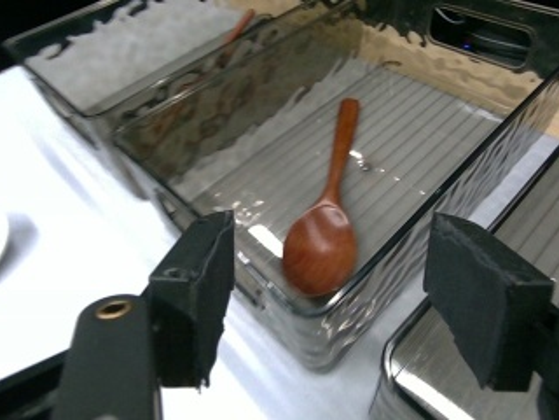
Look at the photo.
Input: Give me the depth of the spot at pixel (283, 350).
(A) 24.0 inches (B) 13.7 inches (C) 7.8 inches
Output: C
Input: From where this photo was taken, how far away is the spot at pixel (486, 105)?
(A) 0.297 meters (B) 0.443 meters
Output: A
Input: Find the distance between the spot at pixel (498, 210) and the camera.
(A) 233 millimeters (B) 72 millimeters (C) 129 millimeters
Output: A
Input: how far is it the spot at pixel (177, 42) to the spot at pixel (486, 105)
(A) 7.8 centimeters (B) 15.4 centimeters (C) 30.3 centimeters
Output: C
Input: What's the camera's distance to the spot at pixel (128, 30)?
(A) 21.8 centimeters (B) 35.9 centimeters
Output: B
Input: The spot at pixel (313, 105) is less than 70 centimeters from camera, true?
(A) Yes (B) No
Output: A
